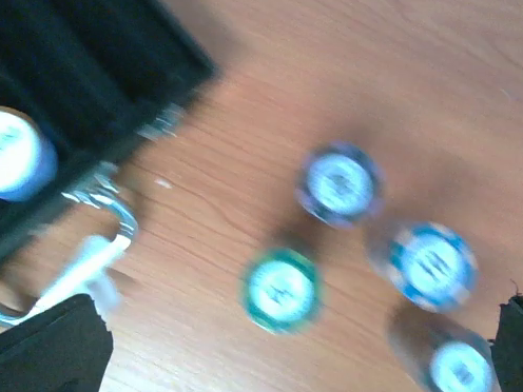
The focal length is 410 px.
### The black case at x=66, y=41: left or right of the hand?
Left.

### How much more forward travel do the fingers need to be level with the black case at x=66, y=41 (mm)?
193 mm.

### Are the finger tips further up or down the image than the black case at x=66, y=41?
Down.

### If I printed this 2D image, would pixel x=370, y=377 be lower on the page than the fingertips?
Yes.

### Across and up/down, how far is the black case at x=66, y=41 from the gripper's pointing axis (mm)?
147 mm left, 33 mm up.

